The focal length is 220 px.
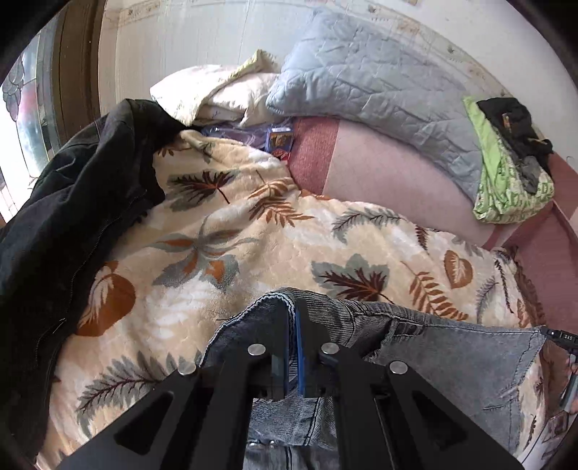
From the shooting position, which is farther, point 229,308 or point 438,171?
point 438,171

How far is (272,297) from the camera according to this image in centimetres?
11.5

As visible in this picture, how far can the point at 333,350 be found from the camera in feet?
0.24

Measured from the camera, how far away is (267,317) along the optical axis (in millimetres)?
110

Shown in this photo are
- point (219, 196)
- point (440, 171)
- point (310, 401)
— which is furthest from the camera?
point (440, 171)

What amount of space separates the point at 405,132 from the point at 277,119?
294mm

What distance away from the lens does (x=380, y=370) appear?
6.4cm

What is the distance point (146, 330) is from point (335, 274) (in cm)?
28.6

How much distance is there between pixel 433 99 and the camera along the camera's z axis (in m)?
0.36

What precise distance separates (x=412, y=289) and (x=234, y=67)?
64.0 cm

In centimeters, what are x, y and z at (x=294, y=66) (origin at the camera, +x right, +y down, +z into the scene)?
(1.4, -38.0, 34.8)

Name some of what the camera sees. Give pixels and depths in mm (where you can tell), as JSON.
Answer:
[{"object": "grey denim pants", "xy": [451, 361]}, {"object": "leaf-print blanket", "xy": [253, 235], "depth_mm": 344}]

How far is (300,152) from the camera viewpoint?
48.0 centimetres

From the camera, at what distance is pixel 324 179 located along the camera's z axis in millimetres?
497

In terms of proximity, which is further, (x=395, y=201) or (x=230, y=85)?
(x=395, y=201)

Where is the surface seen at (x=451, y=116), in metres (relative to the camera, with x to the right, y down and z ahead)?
(0.403, -0.327, 0.361)

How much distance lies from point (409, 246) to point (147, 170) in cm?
57.0

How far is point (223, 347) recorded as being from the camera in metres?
0.11
